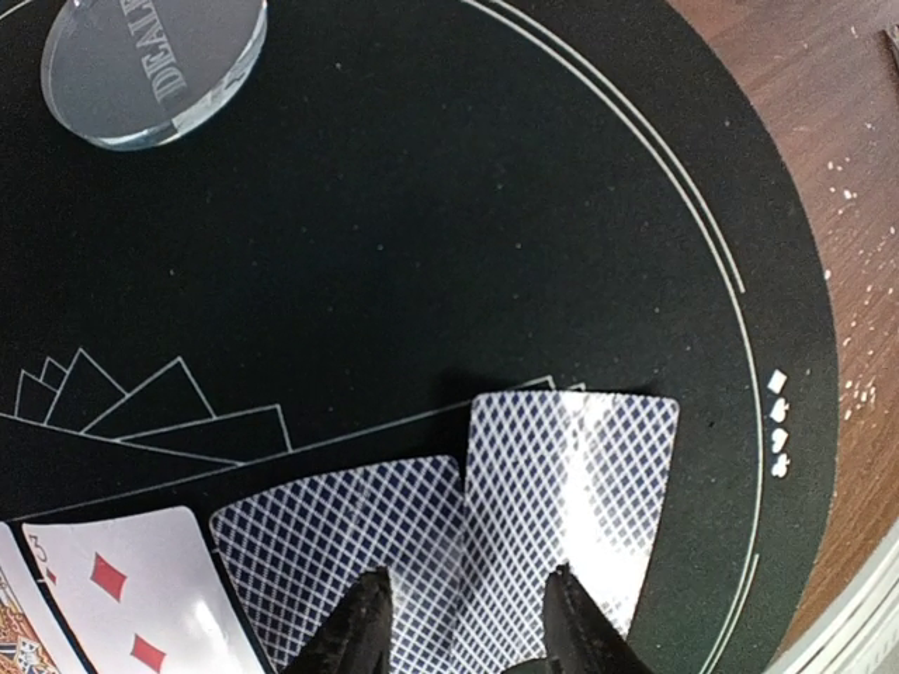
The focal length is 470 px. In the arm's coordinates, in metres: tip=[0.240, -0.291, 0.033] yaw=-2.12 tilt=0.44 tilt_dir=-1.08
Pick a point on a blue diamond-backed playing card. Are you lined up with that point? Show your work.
Blue diamond-backed playing card: pixel (298, 541)
Spot straight below the gripper: (450, 554)
Error right in the image ≈ -0.036 m
Error up in the image ≈ 0.007 m
Image right, in the arm's axes = (cos(yaw), sin(yaw)) = (cos(-2.12), sin(-2.12)) = (-0.522, -0.853)
Image up, in the arm's axes = (-sin(yaw), cos(yaw)) = (0.853, -0.522)
Move = error right × image right + error up × image up = -0.036 × (-0.522, -0.853) + 0.007 × (0.853, -0.522) = (0.025, 0.027) m
New position = tip + move = (0.240, -0.291) + (0.025, 0.027) = (0.265, -0.264) m
Distance to move = √(0.025² + 0.027²) = 0.037 m
Lined up (within 0.02 m)? 0.037 ≥ 0.02, so no
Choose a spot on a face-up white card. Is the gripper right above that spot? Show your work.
Face-up white card: pixel (132, 582)
Spot straight below the gripper: (450, 554)
Error right in the image ≈ -0.085 m
Error up in the image ≈ -0.007 m
Image right, in the arm's axes = (cos(yaw), sin(yaw)) = (cos(-2.12), sin(-2.12)) = (-0.522, -0.853)
Image up, in the arm's axes = (-sin(yaw), cos(yaw)) = (0.853, -0.522)
Move = error right × image right + error up × image up = -0.085 × (-0.522, -0.853) + (-0.007) × (0.853, -0.522) = (0.038, 0.076) m
New position = tip + move = (0.240, -0.291) + (0.038, 0.076) = (0.278, -0.215) m
Distance to move = √(0.038² + 0.076²) = 0.085 m
Lined up (within 0.02 m)? 0.085 ≥ 0.02, so no
